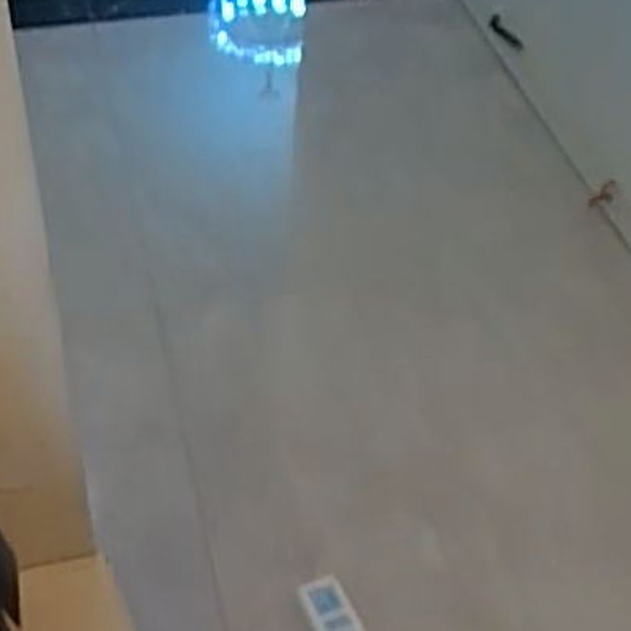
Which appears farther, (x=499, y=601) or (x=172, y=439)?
(x=172, y=439)

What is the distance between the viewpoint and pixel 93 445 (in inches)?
62.30

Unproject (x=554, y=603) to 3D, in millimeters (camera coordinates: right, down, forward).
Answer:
(305, 370, 1404)

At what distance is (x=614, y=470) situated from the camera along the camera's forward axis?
1529 mm

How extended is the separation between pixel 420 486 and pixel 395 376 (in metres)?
0.179

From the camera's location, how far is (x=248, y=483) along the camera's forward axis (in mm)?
1580

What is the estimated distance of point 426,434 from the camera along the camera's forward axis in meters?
1.580

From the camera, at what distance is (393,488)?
146.8 centimetres

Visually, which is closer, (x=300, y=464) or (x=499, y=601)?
(x=499, y=601)

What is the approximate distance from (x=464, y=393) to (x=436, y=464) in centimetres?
12.2

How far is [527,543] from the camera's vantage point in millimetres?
1468

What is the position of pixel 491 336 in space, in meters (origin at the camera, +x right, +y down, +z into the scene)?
(0.270, 0.033, 1.685)

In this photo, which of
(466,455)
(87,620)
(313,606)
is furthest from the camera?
(466,455)

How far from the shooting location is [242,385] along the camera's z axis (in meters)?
1.604

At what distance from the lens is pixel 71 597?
0.841 meters

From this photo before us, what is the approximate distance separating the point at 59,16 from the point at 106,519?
4.562 ft

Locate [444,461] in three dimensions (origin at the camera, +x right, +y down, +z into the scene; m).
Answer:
(0.183, 0.210, 1.555)

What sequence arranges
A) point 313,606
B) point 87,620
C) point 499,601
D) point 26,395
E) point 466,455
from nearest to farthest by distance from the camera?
point 26,395
point 87,620
point 313,606
point 499,601
point 466,455

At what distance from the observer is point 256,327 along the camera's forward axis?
1.602 metres

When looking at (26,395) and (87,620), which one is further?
(87,620)

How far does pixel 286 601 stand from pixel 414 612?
7.58 inches

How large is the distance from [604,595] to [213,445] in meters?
0.575

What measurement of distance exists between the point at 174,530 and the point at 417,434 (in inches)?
16.06
